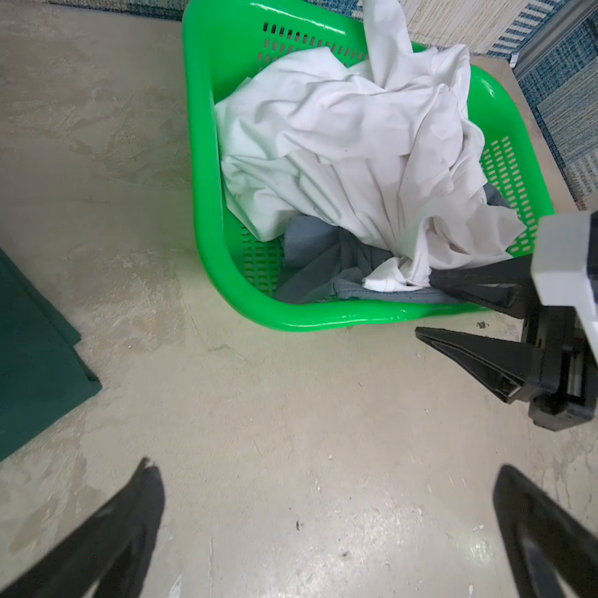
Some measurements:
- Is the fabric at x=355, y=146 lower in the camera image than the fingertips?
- No.
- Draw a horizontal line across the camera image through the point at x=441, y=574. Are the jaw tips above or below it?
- Above.
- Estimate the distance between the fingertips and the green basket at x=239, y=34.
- 31.9 cm.
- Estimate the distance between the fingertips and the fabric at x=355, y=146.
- 25.2 cm.
